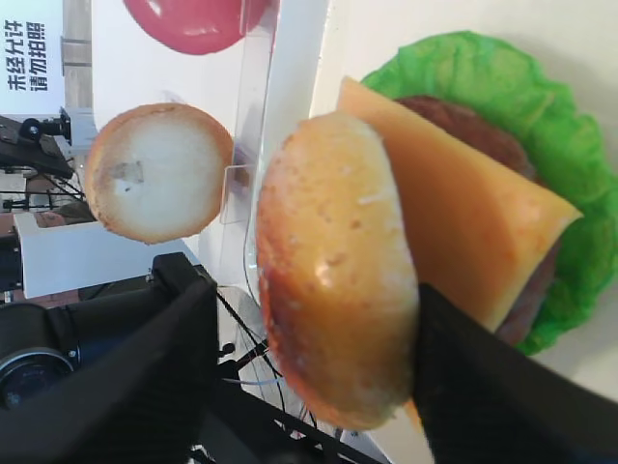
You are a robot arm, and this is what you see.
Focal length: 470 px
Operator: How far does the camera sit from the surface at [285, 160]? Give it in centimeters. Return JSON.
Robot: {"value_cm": 11.7}
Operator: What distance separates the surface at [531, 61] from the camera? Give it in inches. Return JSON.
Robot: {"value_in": 5.5}
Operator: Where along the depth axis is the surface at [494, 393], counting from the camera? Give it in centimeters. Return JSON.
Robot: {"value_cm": 7.0}
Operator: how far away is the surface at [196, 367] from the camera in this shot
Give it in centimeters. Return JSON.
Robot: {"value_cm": 10.3}
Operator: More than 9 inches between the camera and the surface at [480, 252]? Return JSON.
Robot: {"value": false}
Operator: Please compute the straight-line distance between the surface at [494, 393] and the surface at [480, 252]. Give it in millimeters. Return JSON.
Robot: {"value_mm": 60}
